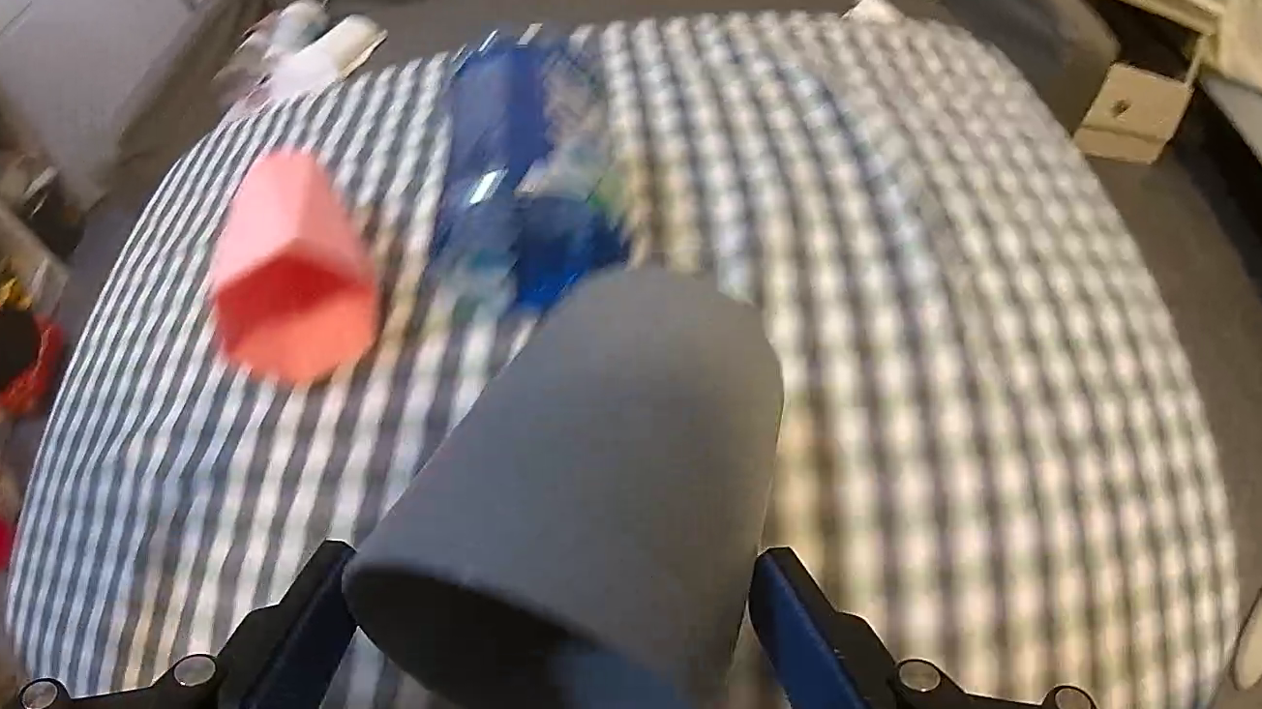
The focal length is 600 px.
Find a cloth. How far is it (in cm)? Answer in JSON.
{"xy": [996, 477], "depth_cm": 15.2}
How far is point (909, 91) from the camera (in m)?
0.243
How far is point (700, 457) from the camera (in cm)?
10.0
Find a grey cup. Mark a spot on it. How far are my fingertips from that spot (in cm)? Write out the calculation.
Where the fingertips would meet: at (563, 556), depth ≈ 12.9 cm
Grey cup: at (560, 577), depth ≈ 7.6 cm
Forward = object depth − fingertip depth = 7.6 − 12.9 = -5.3 cm
Right of the fingertips ≈ -0.1 cm
Down from the fingertips ≈ -1.2 cm
Straight-line distance = √(forward² + right² + down²) = √((-5.3)² + (-0.1)² + (-1.2)²) = 5.4 cm
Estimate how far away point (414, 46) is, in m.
0.767
